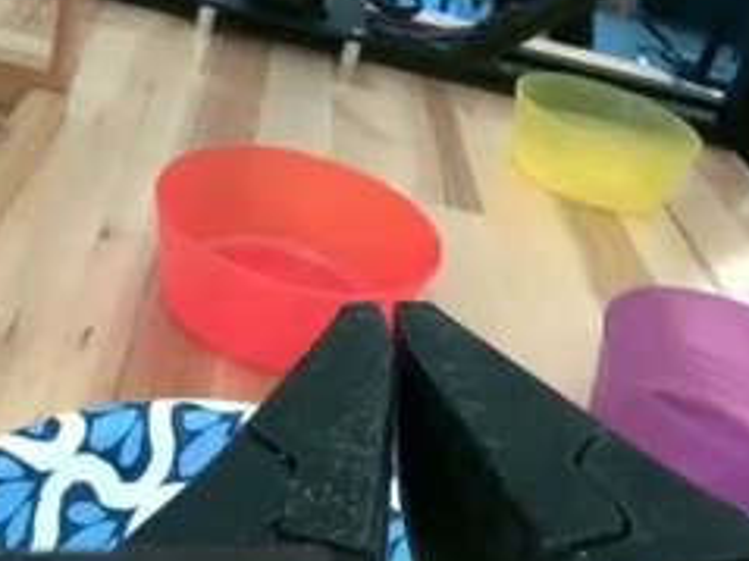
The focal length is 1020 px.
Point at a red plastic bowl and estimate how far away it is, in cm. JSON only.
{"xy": [296, 239], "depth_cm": 47.7}
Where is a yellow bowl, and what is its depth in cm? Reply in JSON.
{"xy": [609, 148], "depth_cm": 62.4}
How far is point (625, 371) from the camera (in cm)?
39.4
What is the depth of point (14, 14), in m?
0.686
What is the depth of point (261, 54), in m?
0.727
